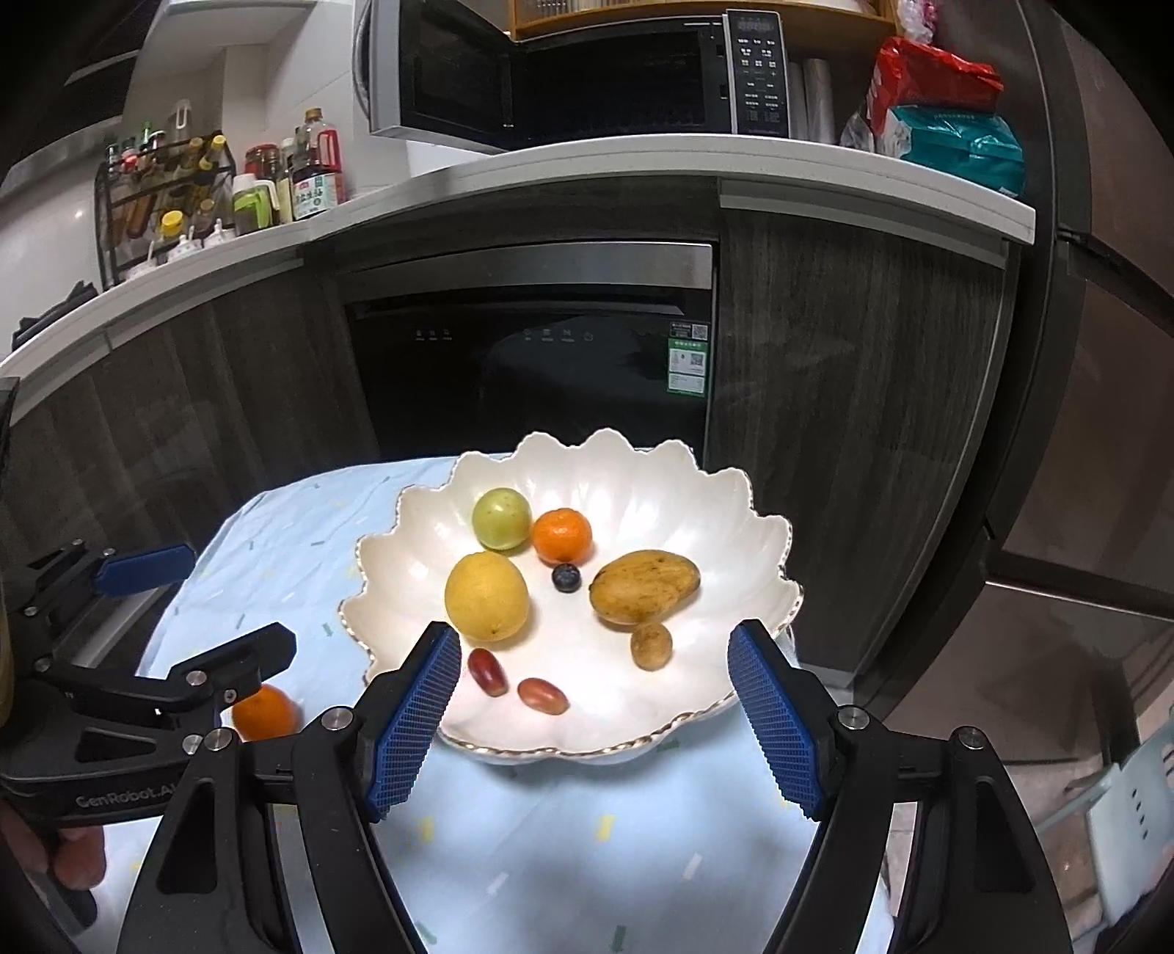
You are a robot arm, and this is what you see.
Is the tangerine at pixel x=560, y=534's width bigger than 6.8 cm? No.
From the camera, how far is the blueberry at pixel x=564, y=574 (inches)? The camera is 12.6 in from the blueberry at pixel x=564, y=574.
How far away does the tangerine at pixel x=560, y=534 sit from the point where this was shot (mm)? Close to 330 mm.
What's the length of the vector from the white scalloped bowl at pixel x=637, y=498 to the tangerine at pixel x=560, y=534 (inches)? ~3.1 in
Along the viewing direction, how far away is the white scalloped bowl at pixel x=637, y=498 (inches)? About 14.7 in from the camera.
